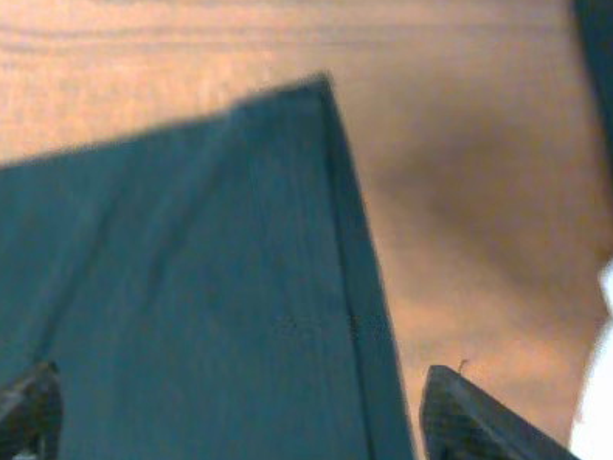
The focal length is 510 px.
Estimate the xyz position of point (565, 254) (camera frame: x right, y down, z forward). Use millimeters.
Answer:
(112, 10, 236)

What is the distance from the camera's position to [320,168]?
25.6 centimetres

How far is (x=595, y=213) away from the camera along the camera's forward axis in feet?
0.783

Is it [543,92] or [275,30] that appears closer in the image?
[543,92]

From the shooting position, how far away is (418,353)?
23.3cm

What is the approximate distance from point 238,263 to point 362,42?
0.437 feet

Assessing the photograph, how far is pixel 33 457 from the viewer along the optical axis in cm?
7.9

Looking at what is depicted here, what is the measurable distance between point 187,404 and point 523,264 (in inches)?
6.58

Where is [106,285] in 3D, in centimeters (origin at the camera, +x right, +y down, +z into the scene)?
(-10.5, 2.9, 25.4)

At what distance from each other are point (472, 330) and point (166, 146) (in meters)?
0.177

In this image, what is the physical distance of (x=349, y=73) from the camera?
0.266 m

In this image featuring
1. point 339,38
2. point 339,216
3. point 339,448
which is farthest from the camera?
point 339,38

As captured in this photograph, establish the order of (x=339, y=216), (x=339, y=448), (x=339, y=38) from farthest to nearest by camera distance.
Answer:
(x=339, y=38) > (x=339, y=216) > (x=339, y=448)

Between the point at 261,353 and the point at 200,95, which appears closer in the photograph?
the point at 261,353

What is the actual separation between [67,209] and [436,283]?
0.197 meters

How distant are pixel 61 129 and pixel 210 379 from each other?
0.167m

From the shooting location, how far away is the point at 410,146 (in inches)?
10.01

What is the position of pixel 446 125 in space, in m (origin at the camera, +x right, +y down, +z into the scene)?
(0.067, -0.051, 0.255)

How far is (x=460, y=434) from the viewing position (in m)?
0.083

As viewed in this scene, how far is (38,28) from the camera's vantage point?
296 millimetres

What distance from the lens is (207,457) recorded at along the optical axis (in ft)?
0.758

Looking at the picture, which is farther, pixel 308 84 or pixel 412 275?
pixel 308 84

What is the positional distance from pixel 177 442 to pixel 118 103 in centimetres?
18.5
